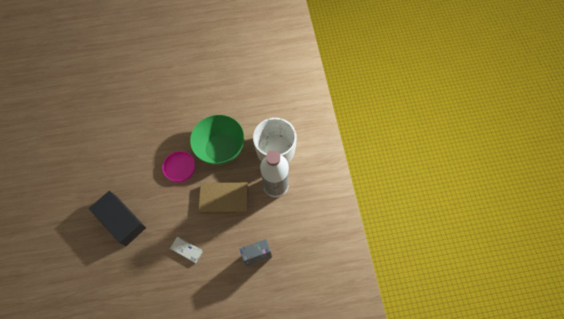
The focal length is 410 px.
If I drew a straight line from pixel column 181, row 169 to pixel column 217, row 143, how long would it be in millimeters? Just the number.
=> 110
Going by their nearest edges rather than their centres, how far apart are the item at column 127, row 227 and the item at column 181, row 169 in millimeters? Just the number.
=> 116
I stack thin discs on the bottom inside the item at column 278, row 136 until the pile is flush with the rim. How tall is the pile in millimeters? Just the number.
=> 76
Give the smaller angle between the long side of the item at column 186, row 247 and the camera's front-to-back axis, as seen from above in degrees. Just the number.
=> 60
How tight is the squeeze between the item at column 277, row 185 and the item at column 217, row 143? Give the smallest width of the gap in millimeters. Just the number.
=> 78
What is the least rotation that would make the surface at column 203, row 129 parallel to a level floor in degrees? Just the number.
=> 66
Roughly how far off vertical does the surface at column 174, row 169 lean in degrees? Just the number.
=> 90
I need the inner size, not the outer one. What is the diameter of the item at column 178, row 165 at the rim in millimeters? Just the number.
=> 77
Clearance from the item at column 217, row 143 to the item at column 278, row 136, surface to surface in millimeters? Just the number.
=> 24
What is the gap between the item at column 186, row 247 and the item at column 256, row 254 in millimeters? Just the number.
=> 93
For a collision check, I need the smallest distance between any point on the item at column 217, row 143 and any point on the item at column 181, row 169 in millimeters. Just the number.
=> 21
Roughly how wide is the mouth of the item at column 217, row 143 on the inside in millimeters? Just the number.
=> 129
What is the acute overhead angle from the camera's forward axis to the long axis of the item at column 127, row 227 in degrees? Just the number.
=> 44
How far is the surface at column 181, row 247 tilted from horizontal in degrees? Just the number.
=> 0
